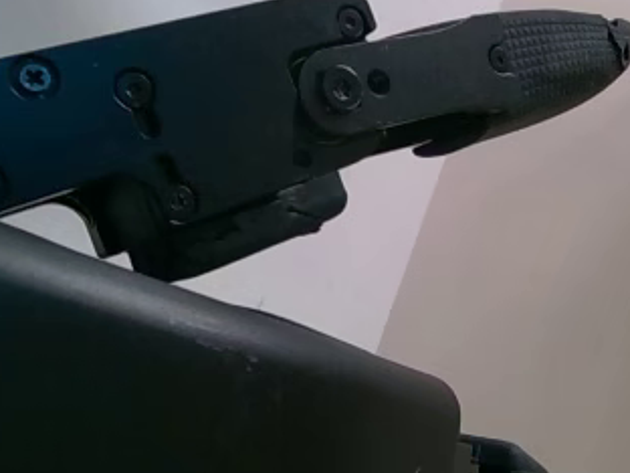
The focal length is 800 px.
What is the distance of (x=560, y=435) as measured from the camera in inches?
24.84

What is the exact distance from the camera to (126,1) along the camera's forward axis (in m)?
0.312

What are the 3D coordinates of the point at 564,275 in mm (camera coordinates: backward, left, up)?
(-666, -214, -34)

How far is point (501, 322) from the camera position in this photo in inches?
26.42

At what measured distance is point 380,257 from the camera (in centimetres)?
55.1

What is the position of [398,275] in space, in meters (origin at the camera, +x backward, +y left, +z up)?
(-0.578, -0.062, -0.028)

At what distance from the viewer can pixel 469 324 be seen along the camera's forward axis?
26.71 inches

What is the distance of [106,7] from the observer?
30.4 cm

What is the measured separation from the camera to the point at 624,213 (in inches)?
26.16

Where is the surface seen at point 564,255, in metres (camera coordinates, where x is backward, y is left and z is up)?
(-0.671, -0.216, -0.017)

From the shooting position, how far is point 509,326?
0.668 meters

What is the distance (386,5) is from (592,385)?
1.168 ft

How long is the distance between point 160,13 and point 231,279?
0.468 ft

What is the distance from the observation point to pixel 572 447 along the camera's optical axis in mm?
626
